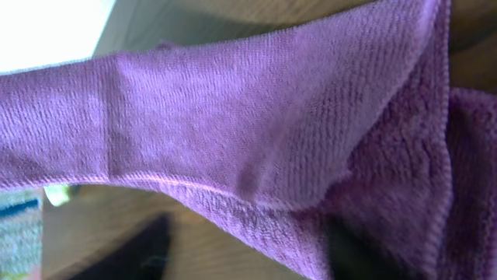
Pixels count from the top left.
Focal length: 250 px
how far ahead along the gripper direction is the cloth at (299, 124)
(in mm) 29 mm
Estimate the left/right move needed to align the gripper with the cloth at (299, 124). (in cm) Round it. 2 cm right
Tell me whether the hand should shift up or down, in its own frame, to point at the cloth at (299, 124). up
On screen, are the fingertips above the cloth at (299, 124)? no
